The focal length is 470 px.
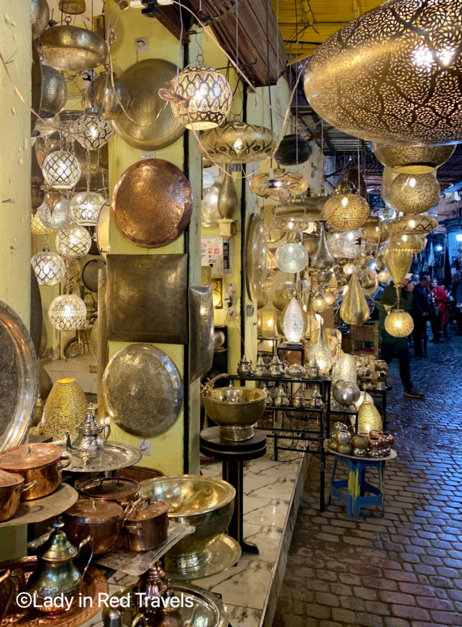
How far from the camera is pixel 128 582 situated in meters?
2.35

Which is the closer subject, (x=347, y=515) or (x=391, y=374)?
(x=347, y=515)

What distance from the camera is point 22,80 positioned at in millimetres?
1262

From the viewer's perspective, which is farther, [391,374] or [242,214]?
[391,374]

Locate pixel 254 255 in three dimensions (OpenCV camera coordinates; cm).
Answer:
(24, -59, 479)

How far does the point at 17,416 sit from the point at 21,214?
21.1 inches

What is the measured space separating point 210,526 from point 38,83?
5.23 feet

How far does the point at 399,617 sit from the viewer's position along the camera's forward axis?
2.57 metres

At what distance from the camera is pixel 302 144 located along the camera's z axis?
4.18 meters

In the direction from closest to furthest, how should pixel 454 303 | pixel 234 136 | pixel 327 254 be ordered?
pixel 234 136 → pixel 327 254 → pixel 454 303

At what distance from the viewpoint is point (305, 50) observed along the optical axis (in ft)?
15.5

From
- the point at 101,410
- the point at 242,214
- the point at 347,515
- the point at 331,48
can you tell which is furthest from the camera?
the point at 242,214

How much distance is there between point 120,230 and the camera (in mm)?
2830

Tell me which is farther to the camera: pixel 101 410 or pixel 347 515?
pixel 347 515

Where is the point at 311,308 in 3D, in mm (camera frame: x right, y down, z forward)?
(1340, -87, 7938)

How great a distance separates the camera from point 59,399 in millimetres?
2367

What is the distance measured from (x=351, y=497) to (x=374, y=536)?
0.36m

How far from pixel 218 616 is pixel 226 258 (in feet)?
12.1

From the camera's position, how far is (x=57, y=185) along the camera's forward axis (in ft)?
8.02

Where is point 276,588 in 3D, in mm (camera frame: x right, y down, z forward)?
(255, 1547, 2670)

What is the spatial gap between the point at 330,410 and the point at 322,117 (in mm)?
3836

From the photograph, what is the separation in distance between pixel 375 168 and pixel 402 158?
12.1 metres

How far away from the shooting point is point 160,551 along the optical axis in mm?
1142
